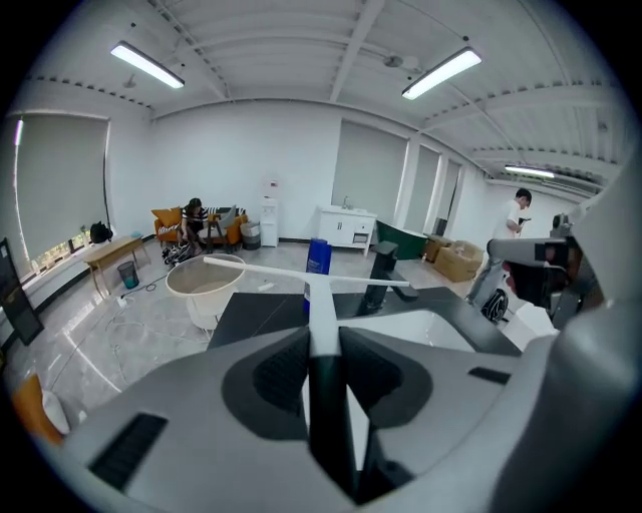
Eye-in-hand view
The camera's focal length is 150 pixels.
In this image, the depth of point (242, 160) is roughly 221 centimetres.
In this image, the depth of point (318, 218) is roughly 282 centimetres.
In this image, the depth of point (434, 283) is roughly 206 centimetres.
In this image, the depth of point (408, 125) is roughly 211 centimetres.
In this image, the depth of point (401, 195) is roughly 290 centimetres.
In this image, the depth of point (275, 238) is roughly 258 centimetres.
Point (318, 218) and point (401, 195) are 188 centimetres apart.
